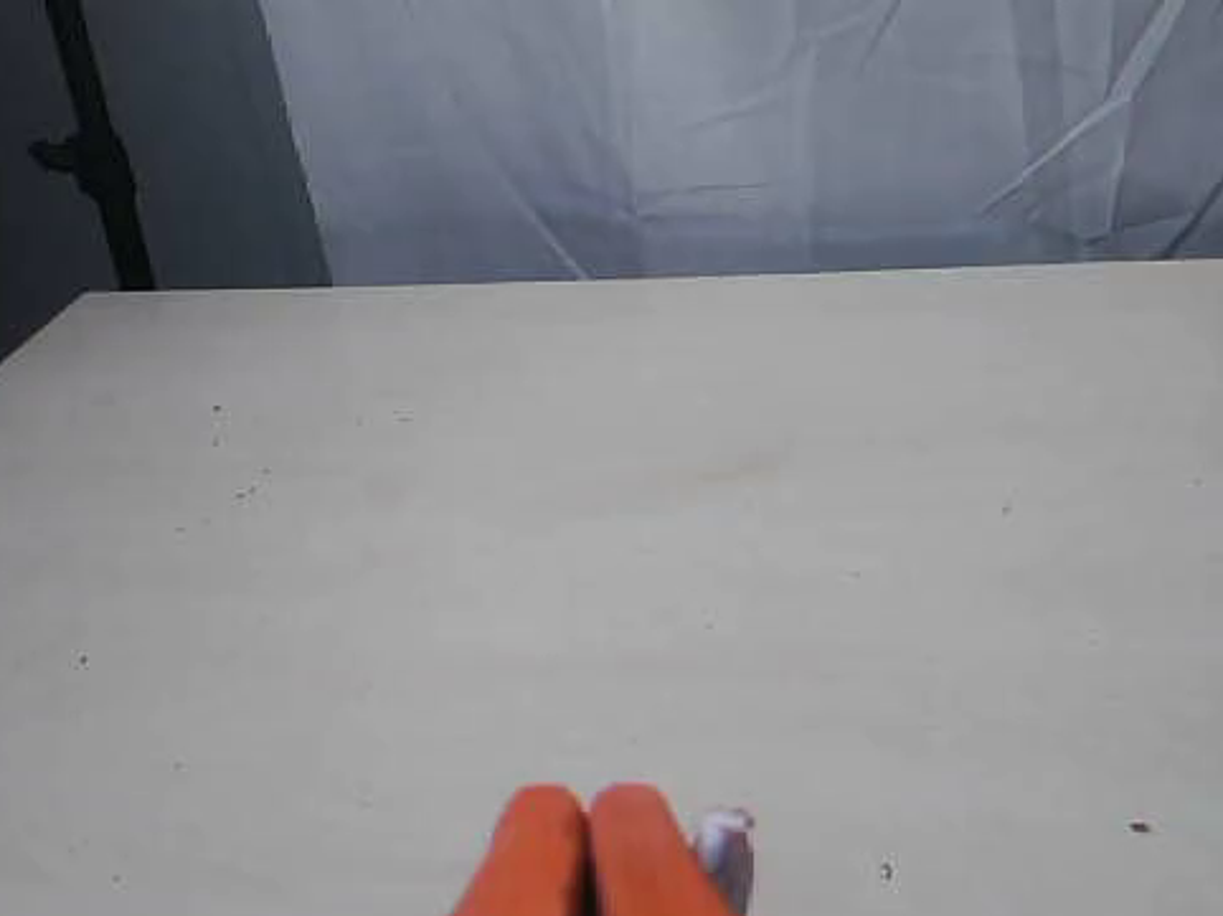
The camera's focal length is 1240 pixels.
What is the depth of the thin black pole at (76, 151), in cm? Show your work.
Physical span ≈ 4.9 cm
Edges: (40, 163), (117, 139)
Span in the image = sqrt((117 - 40)^2 + (163 - 139)^2) = 81 px
Distance from the camera = focal length * physical span / span in the image = 1240 * 4.9 / 81 = 75.0 cm
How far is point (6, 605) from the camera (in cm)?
46.3
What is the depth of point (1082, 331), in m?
0.572
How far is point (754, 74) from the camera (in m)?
0.660
